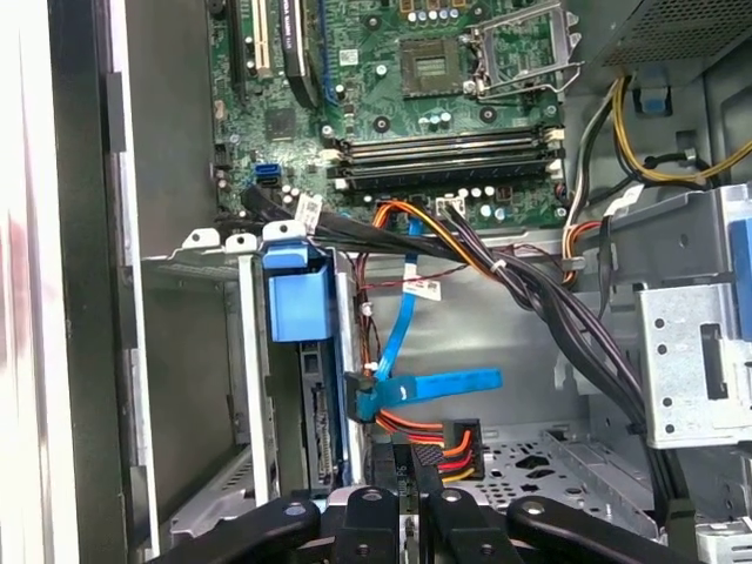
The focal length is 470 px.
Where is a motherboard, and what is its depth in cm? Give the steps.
Location: (364, 105)
Edges: (214, 114), (561, 114)
Apparent span = 561 - 214 = 347 px
True span ≈ 24.3 cm
Depth = focal length * true span / apparent span = 470 * 24.3 / 347 = 32.9 cm
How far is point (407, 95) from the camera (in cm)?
32.6
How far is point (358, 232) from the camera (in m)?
0.260
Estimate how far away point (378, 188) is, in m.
0.322
